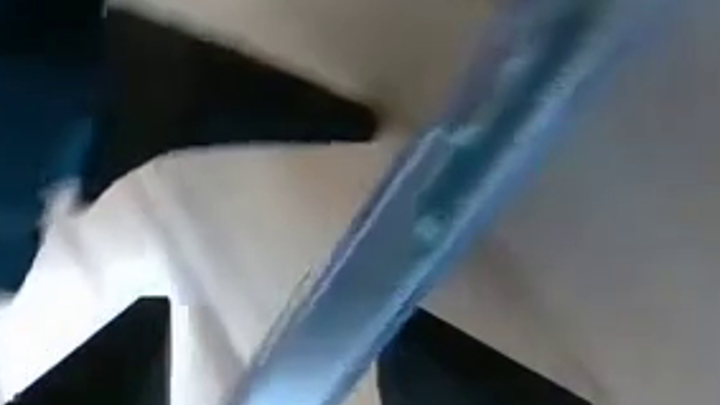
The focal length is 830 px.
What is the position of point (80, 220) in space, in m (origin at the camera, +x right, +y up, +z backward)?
(-0.109, -0.007, -0.309)

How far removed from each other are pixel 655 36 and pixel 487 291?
0.069 meters

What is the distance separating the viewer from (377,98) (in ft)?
0.728

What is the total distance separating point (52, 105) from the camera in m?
0.125

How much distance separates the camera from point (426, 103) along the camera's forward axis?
8.41 inches

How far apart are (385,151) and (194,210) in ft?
0.256

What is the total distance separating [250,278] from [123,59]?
0.300ft

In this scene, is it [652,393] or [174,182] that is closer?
[652,393]

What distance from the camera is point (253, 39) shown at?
9.66 inches

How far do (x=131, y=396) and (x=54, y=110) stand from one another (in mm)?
67

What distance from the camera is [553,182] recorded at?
19.7 centimetres

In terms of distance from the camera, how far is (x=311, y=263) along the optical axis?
0.793 ft

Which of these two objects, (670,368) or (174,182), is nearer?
(670,368)

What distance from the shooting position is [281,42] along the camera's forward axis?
23.9cm

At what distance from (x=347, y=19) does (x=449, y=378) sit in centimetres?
15.6

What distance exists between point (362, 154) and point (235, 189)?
0.163ft

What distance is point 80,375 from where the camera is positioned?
7.8 centimetres

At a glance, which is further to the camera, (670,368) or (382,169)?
(382,169)

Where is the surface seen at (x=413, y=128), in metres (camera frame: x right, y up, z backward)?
(0.013, 0.019, -0.217)

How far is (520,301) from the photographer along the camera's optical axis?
0.671ft

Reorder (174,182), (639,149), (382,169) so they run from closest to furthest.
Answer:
(639,149)
(382,169)
(174,182)

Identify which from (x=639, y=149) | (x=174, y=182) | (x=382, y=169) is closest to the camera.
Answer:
(x=639, y=149)

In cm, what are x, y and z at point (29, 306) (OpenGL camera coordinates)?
(-14.3, -4.5, -33.8)
